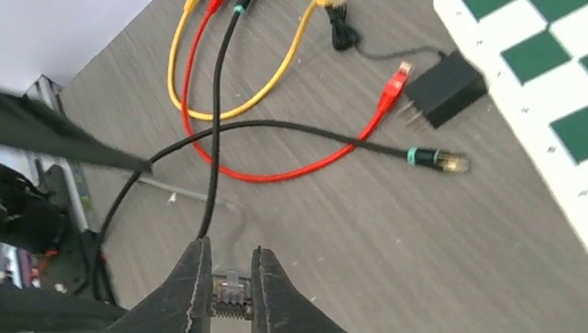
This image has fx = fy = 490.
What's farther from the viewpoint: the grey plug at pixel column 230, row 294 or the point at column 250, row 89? The point at column 250, row 89.
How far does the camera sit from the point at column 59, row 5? About 28 in.
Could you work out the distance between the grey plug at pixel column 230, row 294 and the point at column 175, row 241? About 14 in.
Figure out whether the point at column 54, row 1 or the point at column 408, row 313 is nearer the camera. The point at column 408, row 313.
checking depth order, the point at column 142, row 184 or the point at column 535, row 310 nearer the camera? The point at column 535, row 310.
